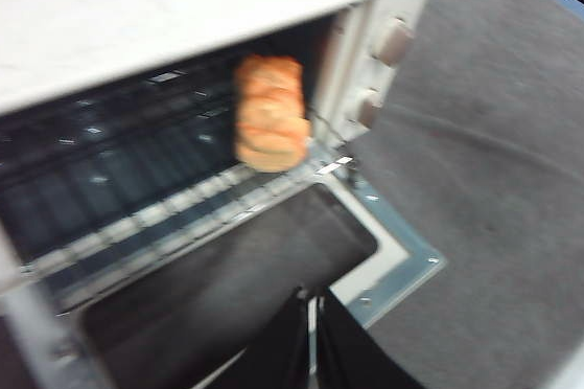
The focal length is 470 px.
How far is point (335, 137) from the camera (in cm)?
47.5
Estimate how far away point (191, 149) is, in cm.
45.4
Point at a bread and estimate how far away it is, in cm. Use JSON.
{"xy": [270, 111], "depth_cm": 36.1}
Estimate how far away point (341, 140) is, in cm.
49.1
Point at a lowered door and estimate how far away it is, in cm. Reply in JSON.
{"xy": [231, 300], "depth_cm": 38.7}
